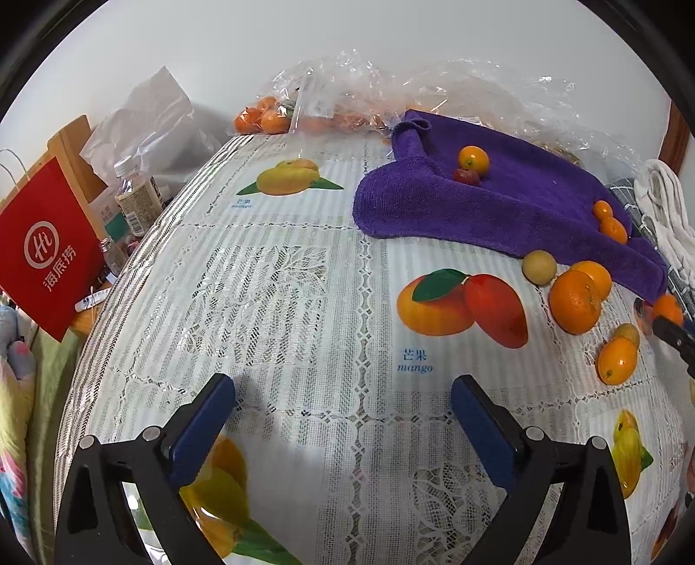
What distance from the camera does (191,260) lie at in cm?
15.5

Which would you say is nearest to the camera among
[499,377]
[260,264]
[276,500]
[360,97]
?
[276,500]

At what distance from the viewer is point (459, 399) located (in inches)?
3.81

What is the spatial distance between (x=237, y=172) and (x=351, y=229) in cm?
14.2

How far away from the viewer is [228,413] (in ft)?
0.313

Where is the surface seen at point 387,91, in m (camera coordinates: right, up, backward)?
(0.057, 0.269, -0.259)

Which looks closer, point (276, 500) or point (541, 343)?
point (276, 500)

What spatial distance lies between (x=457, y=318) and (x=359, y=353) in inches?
2.21

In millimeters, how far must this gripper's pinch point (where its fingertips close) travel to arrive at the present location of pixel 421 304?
54

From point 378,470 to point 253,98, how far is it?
21.09 inches

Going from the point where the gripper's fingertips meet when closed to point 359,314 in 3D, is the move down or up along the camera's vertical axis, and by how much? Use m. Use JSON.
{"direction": "up", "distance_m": 0.028}

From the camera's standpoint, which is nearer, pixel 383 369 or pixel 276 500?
pixel 276 500

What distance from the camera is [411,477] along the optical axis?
0.088m

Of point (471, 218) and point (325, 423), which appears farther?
point (471, 218)

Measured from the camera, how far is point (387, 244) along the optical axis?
6.50 inches

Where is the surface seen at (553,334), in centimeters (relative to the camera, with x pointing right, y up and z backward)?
(13.0, -2.0, -12.7)

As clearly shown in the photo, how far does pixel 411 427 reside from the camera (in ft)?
0.333

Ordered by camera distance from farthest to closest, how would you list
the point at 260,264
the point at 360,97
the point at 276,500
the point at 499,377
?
the point at 360,97
the point at 260,264
the point at 499,377
the point at 276,500

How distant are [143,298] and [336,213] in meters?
0.145

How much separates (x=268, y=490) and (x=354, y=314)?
92 millimetres

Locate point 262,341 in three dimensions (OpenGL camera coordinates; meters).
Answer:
(-0.039, -0.019, -0.123)

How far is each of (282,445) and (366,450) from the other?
0.112ft

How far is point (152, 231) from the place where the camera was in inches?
7.04

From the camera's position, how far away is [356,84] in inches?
9.85

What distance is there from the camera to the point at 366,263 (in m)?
0.155

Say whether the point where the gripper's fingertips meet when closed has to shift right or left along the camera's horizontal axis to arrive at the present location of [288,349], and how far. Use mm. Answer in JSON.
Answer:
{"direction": "left", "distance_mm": 25}

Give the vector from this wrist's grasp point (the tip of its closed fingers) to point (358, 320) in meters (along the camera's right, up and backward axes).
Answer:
(0.008, 0.026, -0.001)
